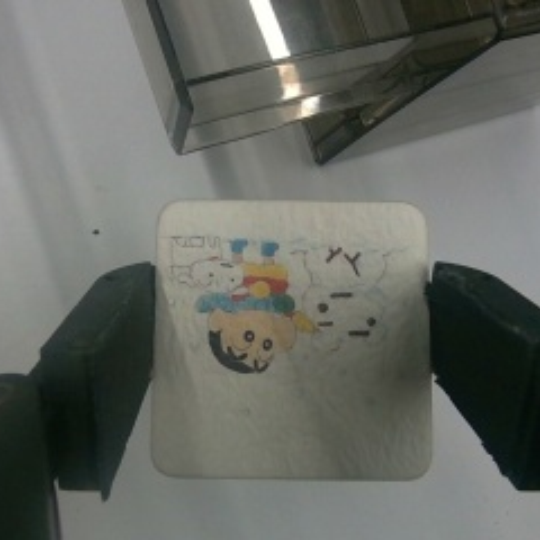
I'm curious how wide the cartoon card is. Use centimetres. No need to be exact.
about 5 cm

